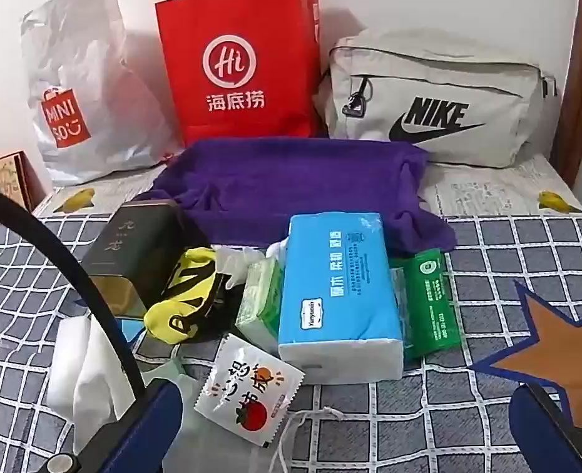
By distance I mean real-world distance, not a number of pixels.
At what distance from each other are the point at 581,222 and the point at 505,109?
8.60 inches

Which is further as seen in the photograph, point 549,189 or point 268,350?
point 549,189

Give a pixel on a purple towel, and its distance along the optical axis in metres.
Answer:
[289, 184], 0.525 metres

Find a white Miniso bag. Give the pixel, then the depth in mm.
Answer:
(82, 91), 502 mm

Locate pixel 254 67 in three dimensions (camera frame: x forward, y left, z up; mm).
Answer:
(539, 61, 254)

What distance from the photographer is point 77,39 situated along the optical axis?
1.529 feet

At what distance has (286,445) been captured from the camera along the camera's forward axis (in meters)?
0.25

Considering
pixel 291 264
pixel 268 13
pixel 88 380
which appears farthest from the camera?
pixel 268 13

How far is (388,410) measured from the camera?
0.26 meters

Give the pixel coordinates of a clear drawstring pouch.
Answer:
(239, 461)

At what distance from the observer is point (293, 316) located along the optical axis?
0.27m

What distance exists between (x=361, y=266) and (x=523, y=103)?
0.42 metres

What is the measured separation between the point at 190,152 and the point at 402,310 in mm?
413

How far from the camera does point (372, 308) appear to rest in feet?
0.88

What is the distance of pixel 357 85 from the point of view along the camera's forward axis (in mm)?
540

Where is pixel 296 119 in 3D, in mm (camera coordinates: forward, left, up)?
(580, -5, 182)

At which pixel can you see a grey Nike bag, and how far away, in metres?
(433,97), 0.508 metres

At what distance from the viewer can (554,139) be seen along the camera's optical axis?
658 mm

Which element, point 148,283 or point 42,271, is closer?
point 148,283

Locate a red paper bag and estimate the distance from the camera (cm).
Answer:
(239, 66), 54.1 cm

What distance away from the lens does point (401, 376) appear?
275 mm

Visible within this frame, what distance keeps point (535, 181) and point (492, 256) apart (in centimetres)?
23.8

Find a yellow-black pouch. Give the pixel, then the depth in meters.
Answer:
(189, 297), 0.349 meters
